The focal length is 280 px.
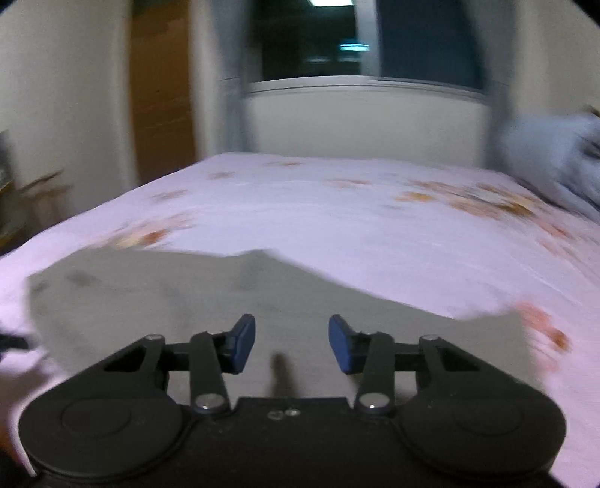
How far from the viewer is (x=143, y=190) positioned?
82.7cm

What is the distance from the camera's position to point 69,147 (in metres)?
1.484

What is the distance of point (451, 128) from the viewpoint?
4.476ft

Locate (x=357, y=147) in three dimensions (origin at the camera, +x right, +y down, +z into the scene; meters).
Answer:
(0.382, -0.667, 1.578)

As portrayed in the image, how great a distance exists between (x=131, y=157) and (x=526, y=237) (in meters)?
2.634

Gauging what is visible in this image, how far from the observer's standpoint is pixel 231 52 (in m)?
1.367

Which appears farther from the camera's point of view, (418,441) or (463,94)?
(463,94)

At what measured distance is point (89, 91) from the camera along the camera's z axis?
1487 mm

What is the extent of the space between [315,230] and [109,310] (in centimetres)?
32.4

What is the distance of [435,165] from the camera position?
1.032 meters

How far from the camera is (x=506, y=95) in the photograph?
1.063m

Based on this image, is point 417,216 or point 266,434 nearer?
point 266,434

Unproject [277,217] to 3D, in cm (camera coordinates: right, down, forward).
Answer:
(-3.3, -7.6, 52.0)

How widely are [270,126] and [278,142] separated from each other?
0.398 feet

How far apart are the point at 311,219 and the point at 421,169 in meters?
0.665

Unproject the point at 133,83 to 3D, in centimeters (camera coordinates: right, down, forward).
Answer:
(-136.3, -146.2, 171.3)

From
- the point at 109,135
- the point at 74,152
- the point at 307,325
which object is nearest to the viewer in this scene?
the point at 307,325

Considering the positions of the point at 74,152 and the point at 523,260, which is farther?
the point at 74,152

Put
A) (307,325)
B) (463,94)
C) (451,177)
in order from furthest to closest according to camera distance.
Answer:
(463,94)
(451,177)
(307,325)

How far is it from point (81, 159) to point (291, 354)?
237.0 cm

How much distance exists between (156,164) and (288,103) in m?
1.193

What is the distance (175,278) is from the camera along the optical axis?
0.315 meters

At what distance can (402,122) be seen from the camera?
1444 mm
